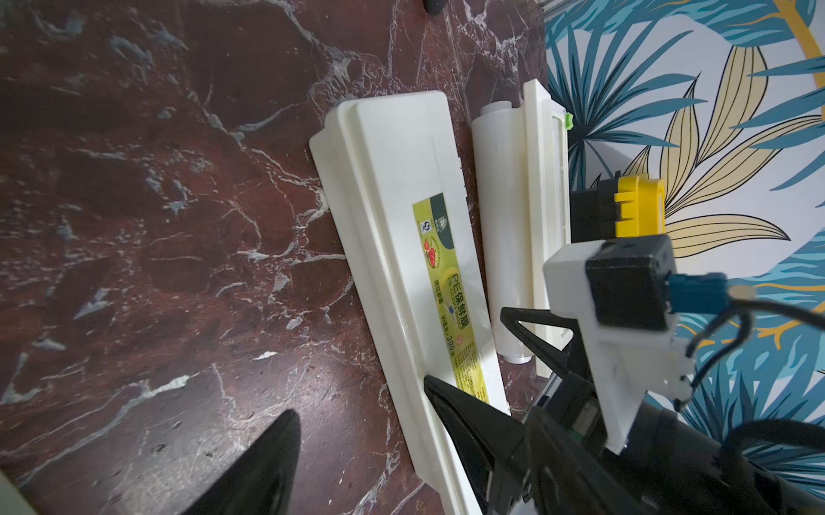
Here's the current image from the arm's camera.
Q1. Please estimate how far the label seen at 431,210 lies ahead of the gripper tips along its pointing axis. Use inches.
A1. 5.1 in from the fingertips.

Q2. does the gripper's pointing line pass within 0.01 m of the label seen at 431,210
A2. No

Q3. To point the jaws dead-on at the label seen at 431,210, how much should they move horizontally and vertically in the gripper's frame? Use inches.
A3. You'd move 0.5 in right and 1.0 in up.

